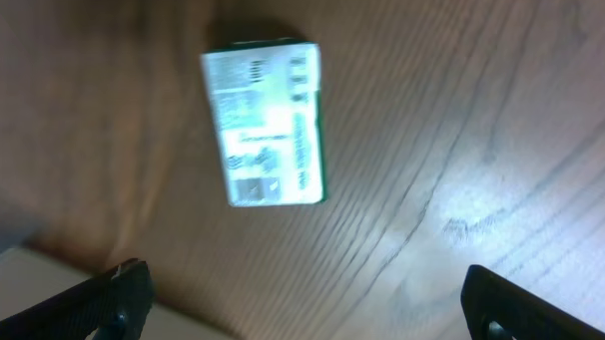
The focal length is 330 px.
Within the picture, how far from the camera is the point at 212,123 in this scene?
19.7cm

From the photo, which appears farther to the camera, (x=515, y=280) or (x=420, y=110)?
(x=515, y=280)

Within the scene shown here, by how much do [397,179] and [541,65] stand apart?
0.10m

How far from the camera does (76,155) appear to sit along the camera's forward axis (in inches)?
8.23

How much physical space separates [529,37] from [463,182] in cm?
8.7

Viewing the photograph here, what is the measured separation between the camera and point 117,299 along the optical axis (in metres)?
0.08

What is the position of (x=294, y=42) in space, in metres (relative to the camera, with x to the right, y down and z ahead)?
(-0.004, -0.065, 0.166)

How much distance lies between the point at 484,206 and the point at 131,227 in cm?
23.8

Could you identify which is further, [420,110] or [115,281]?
[420,110]

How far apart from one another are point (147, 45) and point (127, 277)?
148mm

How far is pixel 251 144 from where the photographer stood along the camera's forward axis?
0.17m

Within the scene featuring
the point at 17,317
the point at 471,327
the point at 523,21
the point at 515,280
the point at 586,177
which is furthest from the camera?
the point at 515,280

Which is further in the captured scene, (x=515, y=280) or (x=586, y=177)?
(x=515, y=280)

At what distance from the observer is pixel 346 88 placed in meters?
0.19

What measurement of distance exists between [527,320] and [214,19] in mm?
186

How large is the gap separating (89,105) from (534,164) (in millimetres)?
275

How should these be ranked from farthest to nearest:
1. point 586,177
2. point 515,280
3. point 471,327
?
point 515,280
point 586,177
point 471,327

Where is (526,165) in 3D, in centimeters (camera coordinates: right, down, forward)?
(13.7, -0.3, 19.6)

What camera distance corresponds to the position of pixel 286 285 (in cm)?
23.4

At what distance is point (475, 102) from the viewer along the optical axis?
0.608 ft

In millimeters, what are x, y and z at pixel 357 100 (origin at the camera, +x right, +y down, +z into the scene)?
(32, -41, 188)

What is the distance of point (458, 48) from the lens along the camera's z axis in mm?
176

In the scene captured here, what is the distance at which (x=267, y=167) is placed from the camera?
17.7 centimetres
